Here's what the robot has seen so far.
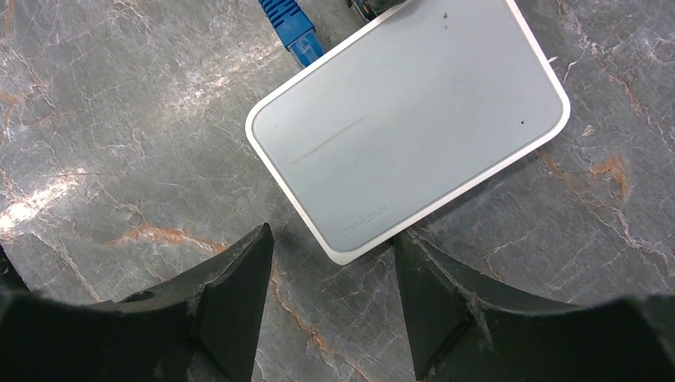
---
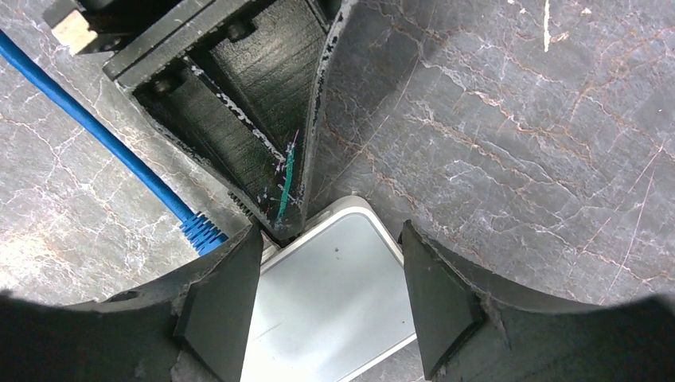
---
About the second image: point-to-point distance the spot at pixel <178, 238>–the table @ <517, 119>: 0.174 m
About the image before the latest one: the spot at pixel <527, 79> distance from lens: 0.121 m
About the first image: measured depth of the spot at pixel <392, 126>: 0.126 m
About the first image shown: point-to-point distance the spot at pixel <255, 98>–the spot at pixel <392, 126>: 0.064 m
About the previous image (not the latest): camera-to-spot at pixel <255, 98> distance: 0.152 m
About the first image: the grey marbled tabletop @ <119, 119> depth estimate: 0.158 m
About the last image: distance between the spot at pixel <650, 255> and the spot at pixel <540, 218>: 0.062 m
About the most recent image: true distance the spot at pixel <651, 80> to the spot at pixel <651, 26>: 0.024 m
